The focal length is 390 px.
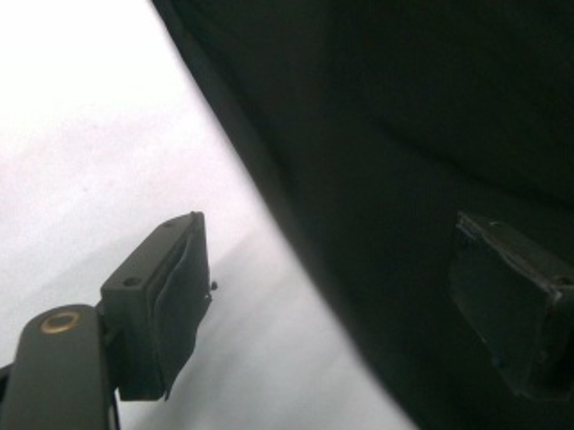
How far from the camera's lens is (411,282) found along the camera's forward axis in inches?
5.08

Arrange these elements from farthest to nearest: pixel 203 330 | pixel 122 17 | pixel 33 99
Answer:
pixel 122 17 > pixel 33 99 > pixel 203 330

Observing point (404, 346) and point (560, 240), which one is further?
point (560, 240)

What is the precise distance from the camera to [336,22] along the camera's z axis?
17.2 centimetres

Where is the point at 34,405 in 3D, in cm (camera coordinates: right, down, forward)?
(-3.1, 2.3, 4.7)

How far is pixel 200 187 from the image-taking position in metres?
0.13

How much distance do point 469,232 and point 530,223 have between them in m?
0.07

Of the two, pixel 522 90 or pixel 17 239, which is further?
pixel 522 90

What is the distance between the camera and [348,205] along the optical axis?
13.8 cm

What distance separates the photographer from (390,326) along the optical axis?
0.12 m

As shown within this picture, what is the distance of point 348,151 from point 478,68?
8.1cm

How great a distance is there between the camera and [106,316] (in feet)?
0.22

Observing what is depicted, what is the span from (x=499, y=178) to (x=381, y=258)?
0.208 feet

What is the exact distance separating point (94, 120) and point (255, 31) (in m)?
0.07

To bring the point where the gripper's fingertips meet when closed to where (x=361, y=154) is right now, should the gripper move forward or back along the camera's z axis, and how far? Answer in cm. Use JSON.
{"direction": "forward", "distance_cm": 3.4}

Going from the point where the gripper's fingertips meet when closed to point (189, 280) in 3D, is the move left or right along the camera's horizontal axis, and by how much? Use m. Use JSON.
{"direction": "left", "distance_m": 0.032}

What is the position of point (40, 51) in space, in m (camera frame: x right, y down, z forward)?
(-0.094, -0.063, 0.148)

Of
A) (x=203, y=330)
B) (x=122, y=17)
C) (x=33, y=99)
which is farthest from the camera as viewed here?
(x=122, y=17)

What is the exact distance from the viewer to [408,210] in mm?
140

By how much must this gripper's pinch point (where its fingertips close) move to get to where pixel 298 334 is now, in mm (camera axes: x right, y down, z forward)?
(-7, 28, 4)

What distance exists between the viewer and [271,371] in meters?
0.11

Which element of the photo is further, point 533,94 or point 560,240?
point 533,94

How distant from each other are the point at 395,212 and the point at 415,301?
3.2 cm

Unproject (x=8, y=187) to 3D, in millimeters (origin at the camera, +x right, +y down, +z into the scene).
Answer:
(-89, -9, 125)

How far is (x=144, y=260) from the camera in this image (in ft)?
0.24

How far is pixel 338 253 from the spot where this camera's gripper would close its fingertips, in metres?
0.02

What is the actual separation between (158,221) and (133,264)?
0.06m
